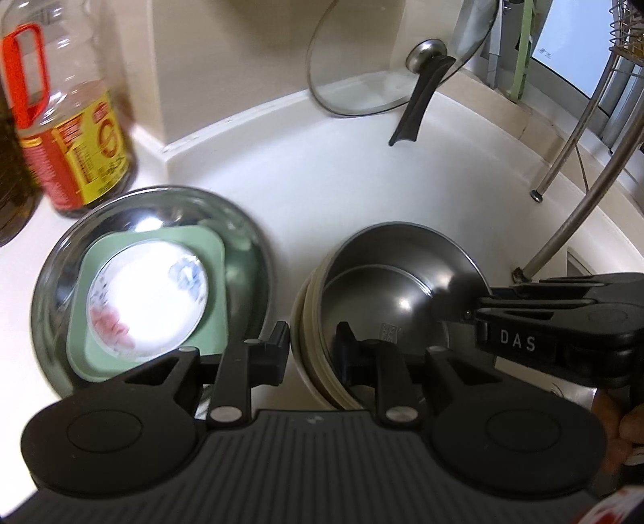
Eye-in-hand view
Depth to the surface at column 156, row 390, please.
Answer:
2.5 in.
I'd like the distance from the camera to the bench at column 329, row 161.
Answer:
14.8 in.
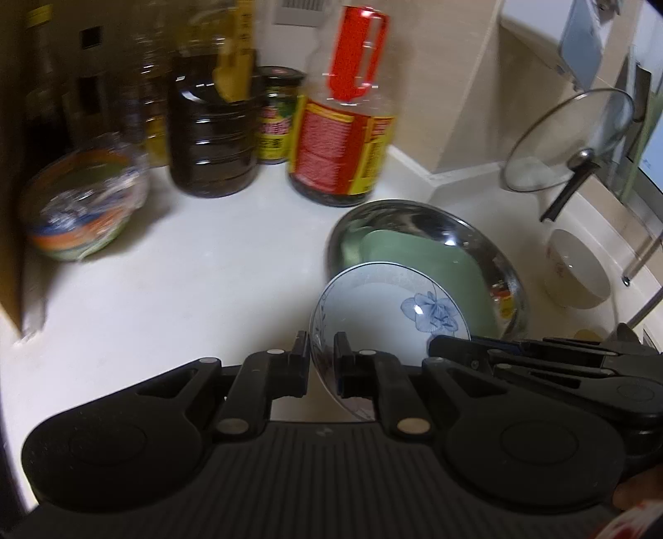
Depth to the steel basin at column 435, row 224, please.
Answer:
13.3 in.
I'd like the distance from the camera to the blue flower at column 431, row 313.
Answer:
7.6 in.
